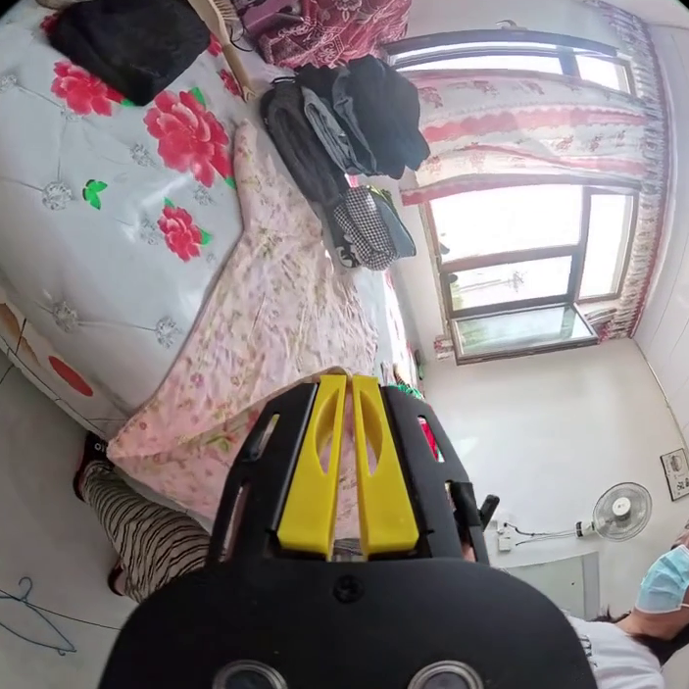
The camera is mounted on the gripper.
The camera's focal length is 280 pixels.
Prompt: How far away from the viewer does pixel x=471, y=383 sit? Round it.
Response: 2.5 meters

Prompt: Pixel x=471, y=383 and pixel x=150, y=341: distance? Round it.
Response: 2.7 meters

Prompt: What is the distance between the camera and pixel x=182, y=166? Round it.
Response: 0.3 meters

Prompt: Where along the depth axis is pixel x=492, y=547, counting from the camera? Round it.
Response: 1.5 meters

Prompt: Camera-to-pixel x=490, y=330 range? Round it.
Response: 2.6 meters

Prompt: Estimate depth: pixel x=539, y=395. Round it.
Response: 2.2 meters

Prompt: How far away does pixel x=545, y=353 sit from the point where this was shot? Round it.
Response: 2.3 meters

